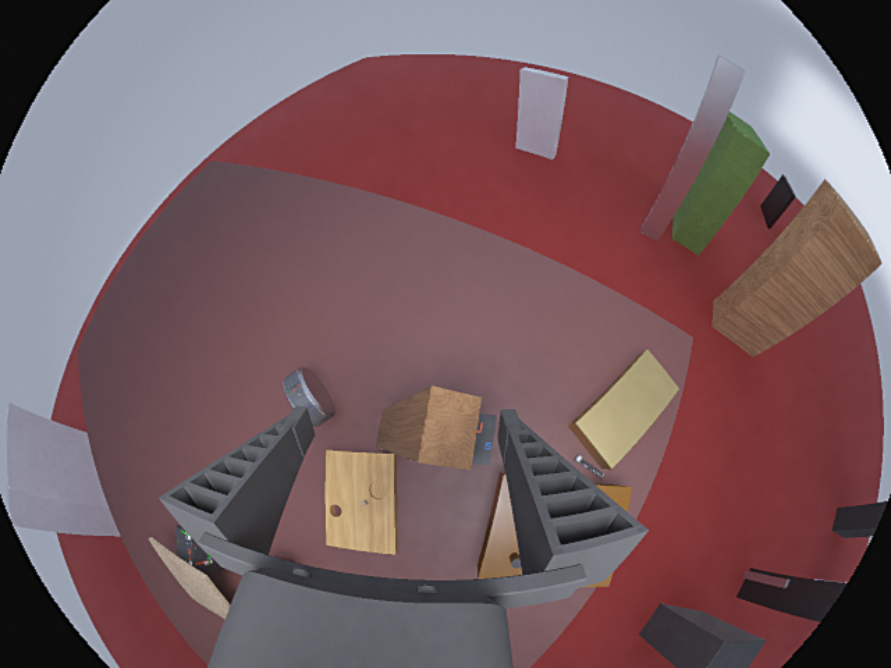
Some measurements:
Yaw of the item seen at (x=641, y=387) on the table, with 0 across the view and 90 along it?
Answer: approx. 35 degrees
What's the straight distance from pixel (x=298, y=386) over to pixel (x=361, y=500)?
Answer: approx. 176 millimeters
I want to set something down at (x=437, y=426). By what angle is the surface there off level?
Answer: approx. 26 degrees
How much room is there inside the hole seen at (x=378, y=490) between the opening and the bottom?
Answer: approx. 6 millimeters
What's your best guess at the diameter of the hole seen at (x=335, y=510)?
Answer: approx. 19 millimeters
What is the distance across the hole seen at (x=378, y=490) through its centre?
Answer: approx. 26 millimeters
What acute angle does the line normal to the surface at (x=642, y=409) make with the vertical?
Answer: approx. 0 degrees
